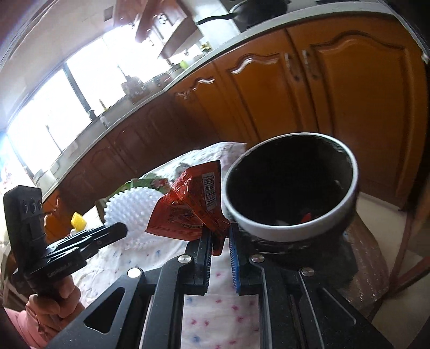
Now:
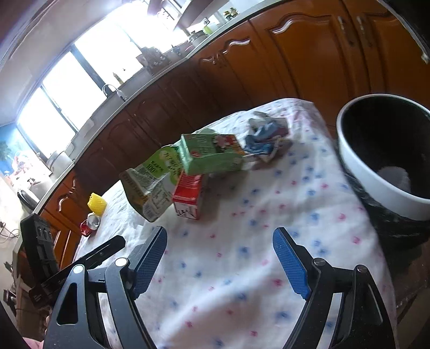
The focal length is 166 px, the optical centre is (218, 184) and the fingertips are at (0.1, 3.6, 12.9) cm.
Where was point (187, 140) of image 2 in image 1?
[134, 182]
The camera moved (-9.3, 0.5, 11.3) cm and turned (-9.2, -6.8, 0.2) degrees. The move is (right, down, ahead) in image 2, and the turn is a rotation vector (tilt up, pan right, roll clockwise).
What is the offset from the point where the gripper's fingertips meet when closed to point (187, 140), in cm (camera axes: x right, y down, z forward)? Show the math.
Same point in image 1: (134, 182)
Lens distortion: too large to triangulate
Depth by eye ≈ 19.8 cm
Right of the camera ≈ -3.8 cm
Down from the camera ≈ -5.4 cm
From the fingertips = (right, down, depth) - fingertips = (-3.8, -5.4, 19.8) - (0.1, 3.6, 12.9) = (-3.9, -9.0, 6.9) cm
Would closing now pinch that exact spot? no
